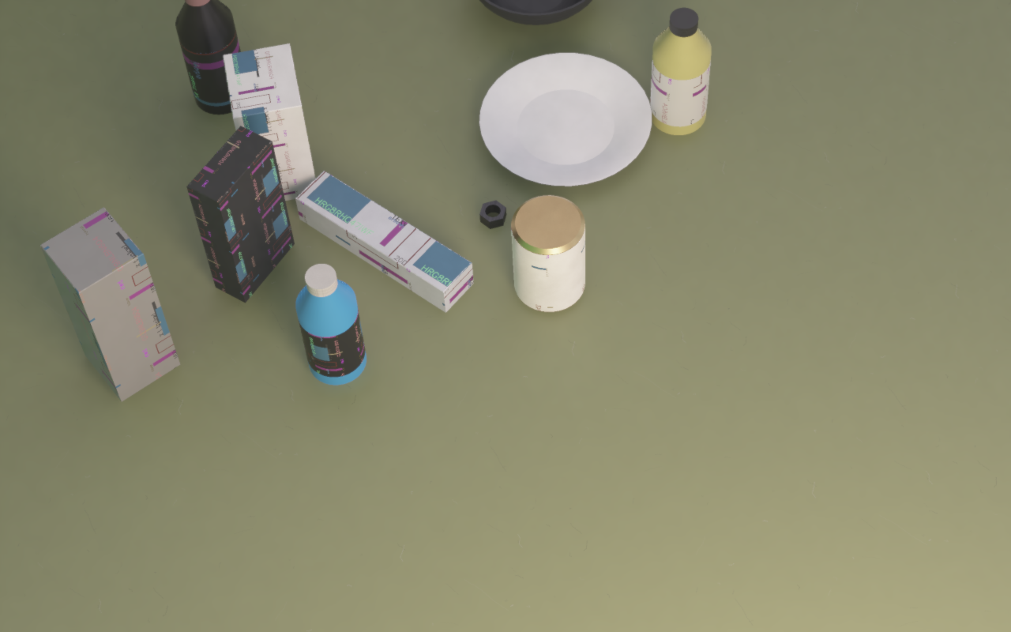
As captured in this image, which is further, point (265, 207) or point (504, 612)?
point (265, 207)

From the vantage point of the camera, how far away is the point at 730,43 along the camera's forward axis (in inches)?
84.42

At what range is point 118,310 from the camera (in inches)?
70.80

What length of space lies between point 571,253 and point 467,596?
0.356 metres

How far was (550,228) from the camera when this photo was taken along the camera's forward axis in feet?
6.136

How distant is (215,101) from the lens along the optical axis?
2.092m

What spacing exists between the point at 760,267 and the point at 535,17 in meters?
0.394

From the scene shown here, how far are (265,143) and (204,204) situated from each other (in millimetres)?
86

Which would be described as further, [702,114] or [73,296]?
[702,114]

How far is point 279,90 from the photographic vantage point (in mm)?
1931

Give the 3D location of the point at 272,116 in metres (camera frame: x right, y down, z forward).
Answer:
(-0.238, -0.204, 1.923)

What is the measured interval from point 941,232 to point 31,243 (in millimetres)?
972

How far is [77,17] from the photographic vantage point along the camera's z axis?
220.1 cm

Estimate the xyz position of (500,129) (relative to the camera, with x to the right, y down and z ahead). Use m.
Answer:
(-0.006, -0.206, 2.070)

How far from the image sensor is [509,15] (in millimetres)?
2119

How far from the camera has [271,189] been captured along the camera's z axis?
190.6 cm
